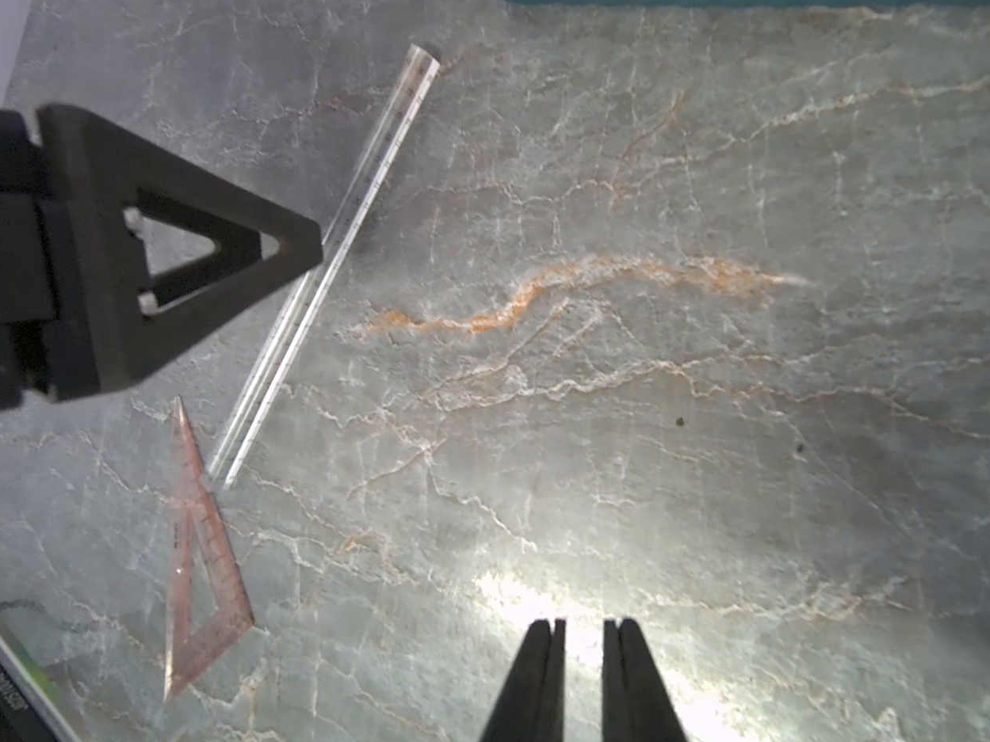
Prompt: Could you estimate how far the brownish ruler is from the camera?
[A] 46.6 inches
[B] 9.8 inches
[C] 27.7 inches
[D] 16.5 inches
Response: B

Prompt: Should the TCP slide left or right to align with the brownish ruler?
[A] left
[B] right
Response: A

